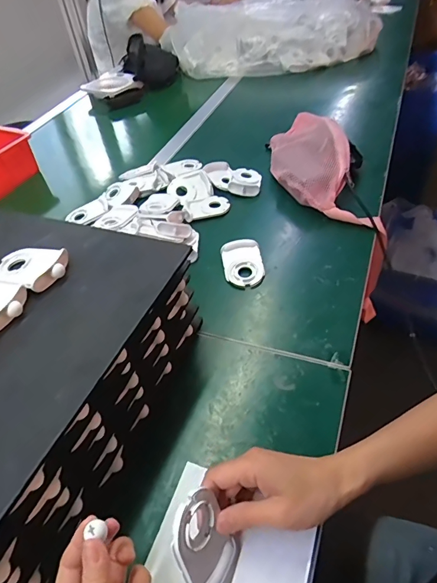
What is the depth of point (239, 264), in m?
0.605
